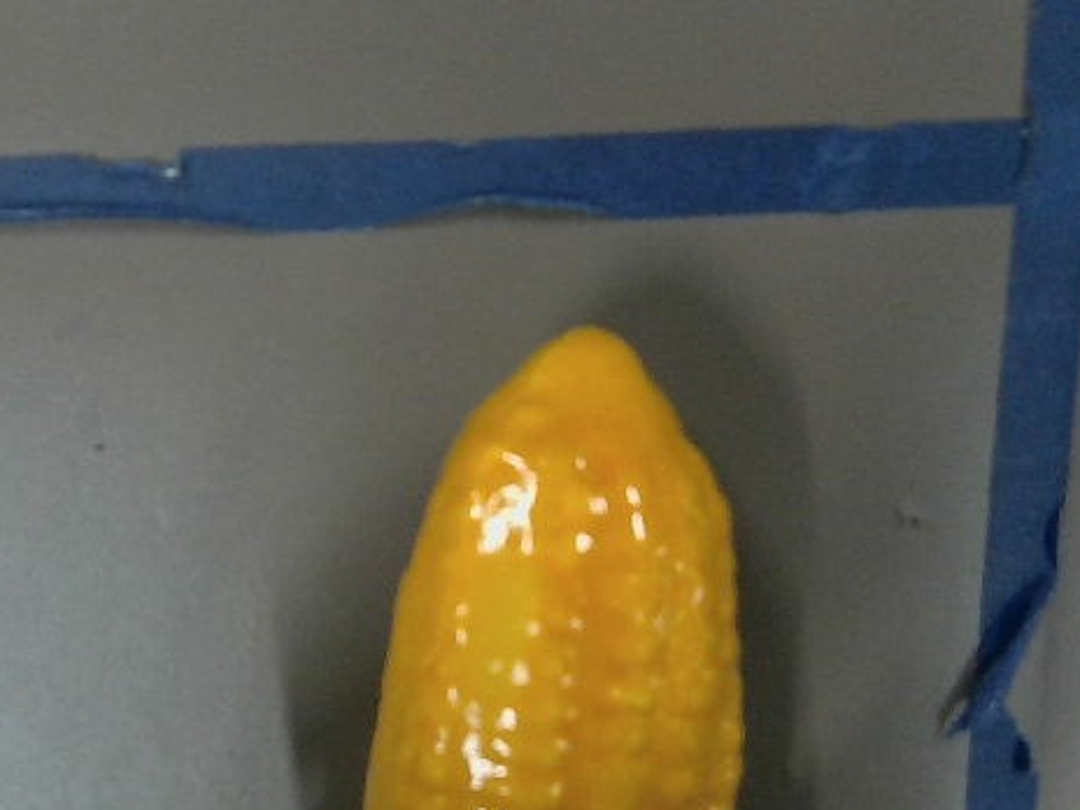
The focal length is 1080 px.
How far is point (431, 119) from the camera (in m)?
0.126
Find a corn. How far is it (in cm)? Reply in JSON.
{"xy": [545, 752], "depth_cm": 10.5}
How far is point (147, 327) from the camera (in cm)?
13.1
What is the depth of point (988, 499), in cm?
13.9
